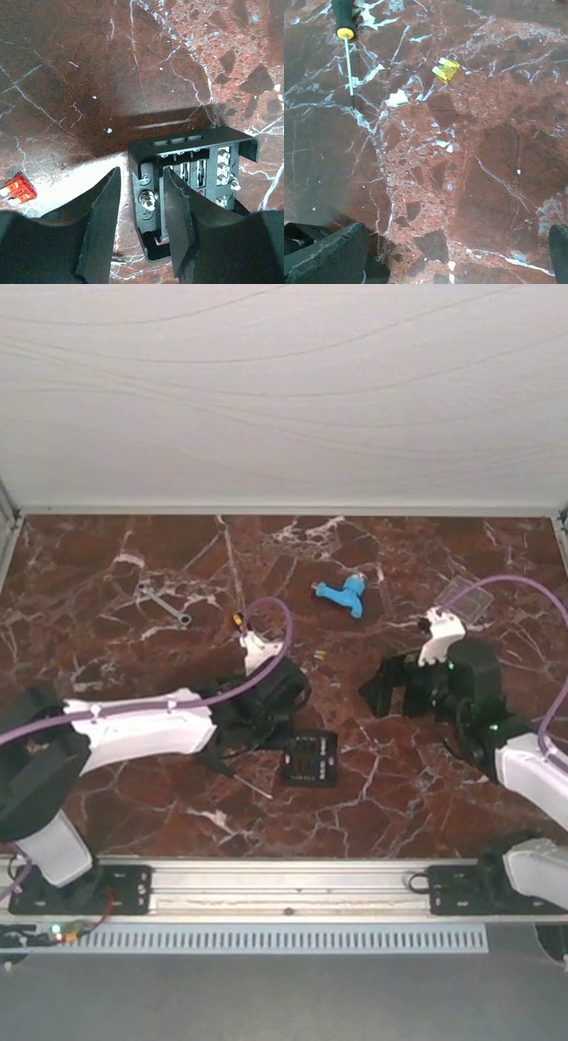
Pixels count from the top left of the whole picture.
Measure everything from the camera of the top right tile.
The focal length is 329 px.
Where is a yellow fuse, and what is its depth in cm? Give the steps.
Pixel: (446, 69)
Endpoints: (438, 77), (452, 60)
Span in the image = √((452 - 438)² + (77 - 60)²) = 22 px
Physical span ≈ 1.7 cm
Distance from the camera = focal length × physical span / span in the image = 329 × 1.7 / 22 = 25.4 cm
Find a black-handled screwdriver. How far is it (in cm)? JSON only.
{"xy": [343, 12], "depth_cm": 29.9}
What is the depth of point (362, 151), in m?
0.284
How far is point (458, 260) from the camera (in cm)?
23.8
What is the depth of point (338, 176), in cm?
28.9
